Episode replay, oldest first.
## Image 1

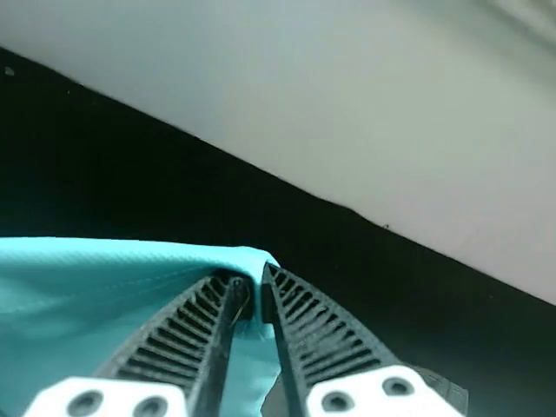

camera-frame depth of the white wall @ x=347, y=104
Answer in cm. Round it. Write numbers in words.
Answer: forty-one centimetres
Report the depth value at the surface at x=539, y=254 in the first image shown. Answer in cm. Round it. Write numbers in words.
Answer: forty-seven centimetres
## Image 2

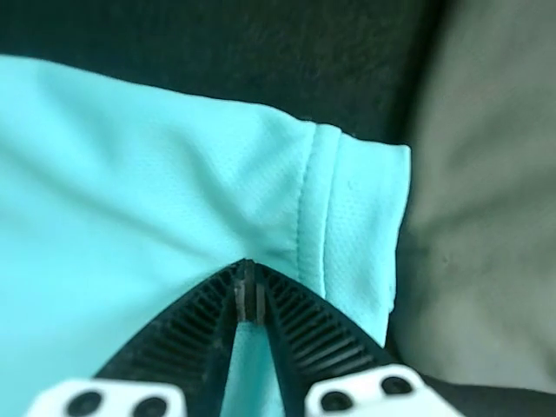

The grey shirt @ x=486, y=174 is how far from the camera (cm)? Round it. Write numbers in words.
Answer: thirteen centimetres
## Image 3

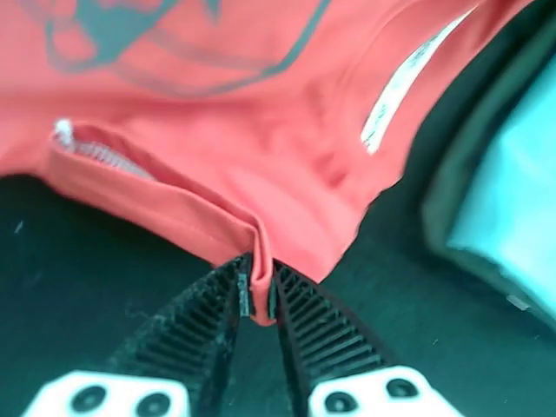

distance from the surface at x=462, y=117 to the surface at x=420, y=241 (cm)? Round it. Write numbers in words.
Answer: eight centimetres
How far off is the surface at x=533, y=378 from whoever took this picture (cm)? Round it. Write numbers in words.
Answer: twenty-six centimetres
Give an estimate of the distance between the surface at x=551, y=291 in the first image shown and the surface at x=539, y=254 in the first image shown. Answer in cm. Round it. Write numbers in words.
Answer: six centimetres
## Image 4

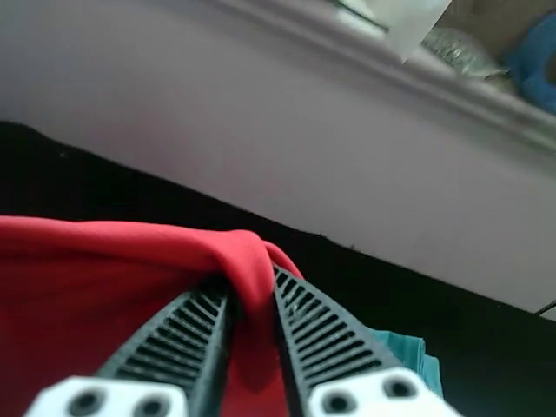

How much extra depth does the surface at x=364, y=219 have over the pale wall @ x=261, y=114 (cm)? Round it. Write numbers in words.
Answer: eight centimetres
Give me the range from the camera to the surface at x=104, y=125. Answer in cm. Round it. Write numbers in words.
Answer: fifty-one centimetres
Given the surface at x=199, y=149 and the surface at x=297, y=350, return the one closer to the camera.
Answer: the surface at x=297, y=350
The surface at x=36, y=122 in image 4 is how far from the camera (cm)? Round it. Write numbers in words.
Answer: fifty-three centimetres
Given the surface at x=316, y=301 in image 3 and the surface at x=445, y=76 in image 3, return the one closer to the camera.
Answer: the surface at x=316, y=301 in image 3
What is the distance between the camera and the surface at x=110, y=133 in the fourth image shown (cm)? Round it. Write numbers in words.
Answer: fifty-two centimetres
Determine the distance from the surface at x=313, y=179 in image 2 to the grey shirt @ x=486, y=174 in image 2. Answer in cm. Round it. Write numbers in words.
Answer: six centimetres
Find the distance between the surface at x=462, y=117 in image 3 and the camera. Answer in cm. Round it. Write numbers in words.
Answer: twenty-two centimetres
